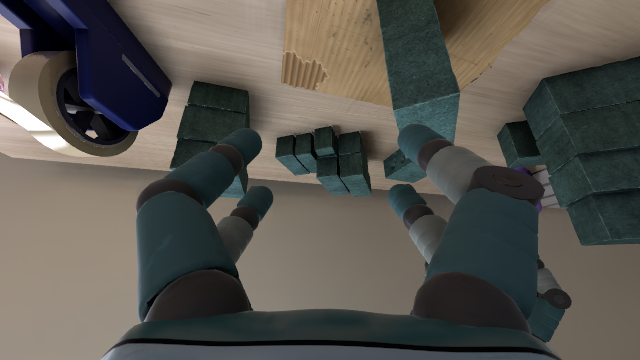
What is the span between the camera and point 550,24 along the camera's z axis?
23.7cm

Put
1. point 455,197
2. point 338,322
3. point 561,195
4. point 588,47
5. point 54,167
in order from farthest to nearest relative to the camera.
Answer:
point 54,167 → point 561,195 → point 588,47 → point 455,197 → point 338,322

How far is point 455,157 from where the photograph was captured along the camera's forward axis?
8.1 cm

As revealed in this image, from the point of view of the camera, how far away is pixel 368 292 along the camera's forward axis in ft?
2.104

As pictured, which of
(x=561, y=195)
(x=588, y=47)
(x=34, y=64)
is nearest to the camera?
(x=34, y=64)

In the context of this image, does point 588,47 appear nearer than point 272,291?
Yes

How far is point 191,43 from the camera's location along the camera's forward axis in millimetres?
258

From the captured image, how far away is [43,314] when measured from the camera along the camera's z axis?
0.475 meters

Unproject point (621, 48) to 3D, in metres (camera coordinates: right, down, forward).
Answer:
(0.352, -0.153, 0.262)

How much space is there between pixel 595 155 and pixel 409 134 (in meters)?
0.313

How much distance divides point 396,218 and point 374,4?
0.643 metres

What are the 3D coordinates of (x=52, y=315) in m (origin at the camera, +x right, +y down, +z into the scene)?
(-0.569, 0.288, 0.478)

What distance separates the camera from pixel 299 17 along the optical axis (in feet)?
0.749

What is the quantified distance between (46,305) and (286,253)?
0.518 metres

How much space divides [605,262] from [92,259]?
1706mm

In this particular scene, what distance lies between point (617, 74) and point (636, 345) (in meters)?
1.134

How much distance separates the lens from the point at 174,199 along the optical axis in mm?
65

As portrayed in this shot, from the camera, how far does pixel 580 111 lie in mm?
275

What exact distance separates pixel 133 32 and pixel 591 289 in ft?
4.738

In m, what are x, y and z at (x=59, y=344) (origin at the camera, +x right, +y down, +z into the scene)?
(-0.538, 0.340, 0.464)

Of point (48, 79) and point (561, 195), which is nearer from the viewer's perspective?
point (48, 79)

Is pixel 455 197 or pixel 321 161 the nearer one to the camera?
pixel 455 197

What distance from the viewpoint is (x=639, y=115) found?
25.2 centimetres
